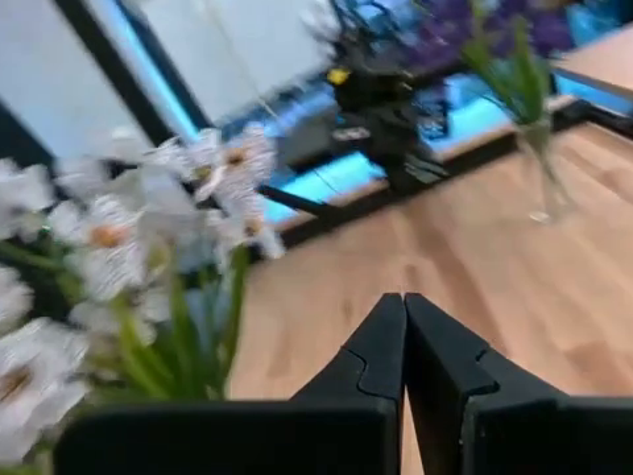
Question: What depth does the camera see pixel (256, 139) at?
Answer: 18.3 cm

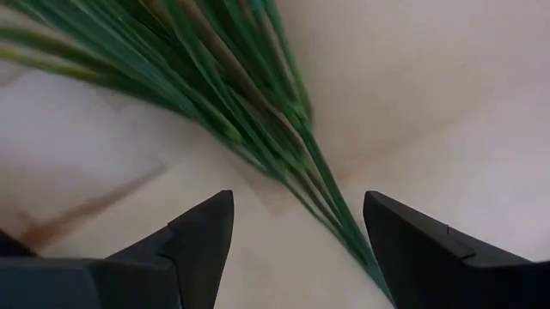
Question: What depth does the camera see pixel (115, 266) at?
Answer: 3.8 cm

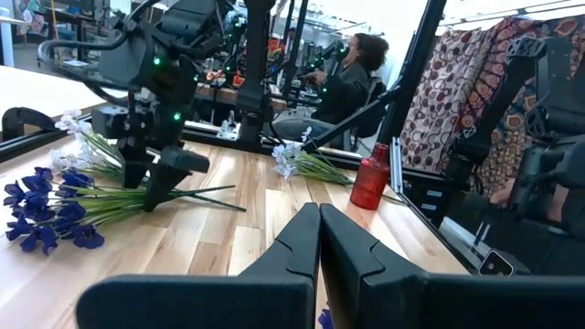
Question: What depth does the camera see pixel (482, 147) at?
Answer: 79.1 cm

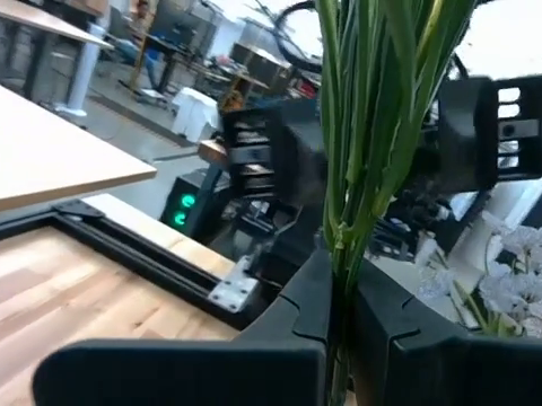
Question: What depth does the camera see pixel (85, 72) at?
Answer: 365.0 cm

